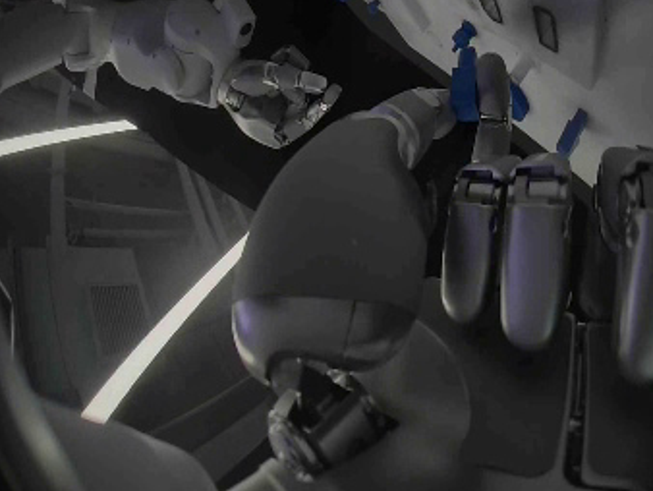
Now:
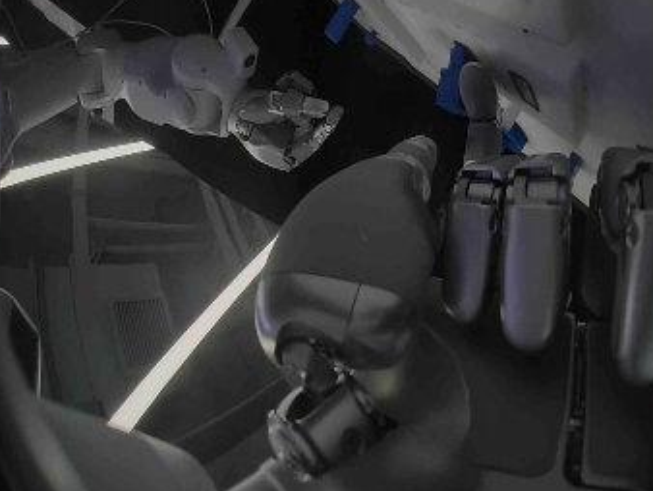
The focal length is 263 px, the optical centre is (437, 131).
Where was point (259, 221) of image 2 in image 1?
[239, 209]
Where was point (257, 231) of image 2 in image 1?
[236, 219]
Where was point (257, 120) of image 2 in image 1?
[249, 92]
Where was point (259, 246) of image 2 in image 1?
[238, 235]
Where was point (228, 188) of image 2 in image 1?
[209, 172]
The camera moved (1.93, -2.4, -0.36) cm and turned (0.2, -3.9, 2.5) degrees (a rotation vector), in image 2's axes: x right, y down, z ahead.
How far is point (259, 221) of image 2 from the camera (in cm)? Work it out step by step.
Same point in image 1: (239, 209)
Lens distortion: too large to triangulate
Depth ≈ 228.8 cm
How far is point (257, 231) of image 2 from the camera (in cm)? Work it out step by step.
Same point in image 1: (236, 219)
Lens distortion: too large to triangulate
Depth ≈ 228.6 cm
